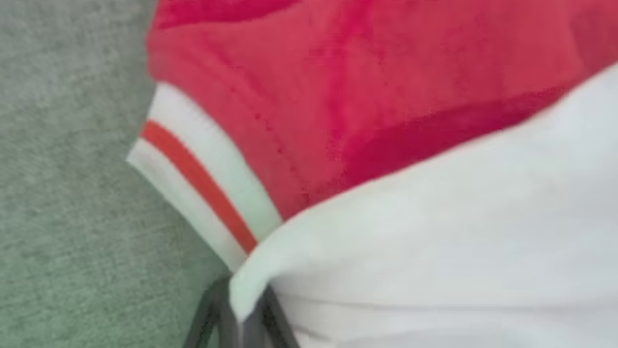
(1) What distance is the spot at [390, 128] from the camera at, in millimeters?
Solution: about 108 millimeters
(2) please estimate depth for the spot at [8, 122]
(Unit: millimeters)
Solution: about 101 millimeters
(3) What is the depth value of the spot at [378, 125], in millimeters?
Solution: about 108 millimeters
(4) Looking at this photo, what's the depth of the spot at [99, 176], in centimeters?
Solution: about 10.4 centimeters
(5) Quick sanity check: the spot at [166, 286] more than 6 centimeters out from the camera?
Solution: yep
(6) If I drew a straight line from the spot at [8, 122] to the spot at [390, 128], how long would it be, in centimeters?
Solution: about 8.2 centimeters
